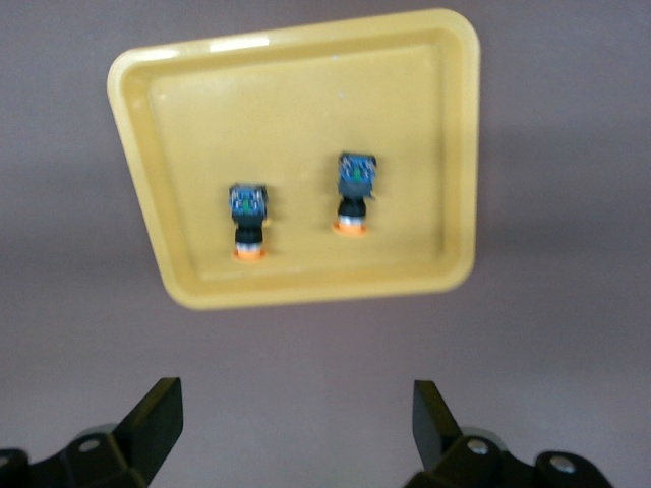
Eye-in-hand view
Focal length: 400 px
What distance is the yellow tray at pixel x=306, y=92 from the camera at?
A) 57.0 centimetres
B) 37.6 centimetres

B) 37.6 centimetres

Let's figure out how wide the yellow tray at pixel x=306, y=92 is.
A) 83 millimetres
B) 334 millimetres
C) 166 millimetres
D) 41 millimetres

B) 334 millimetres

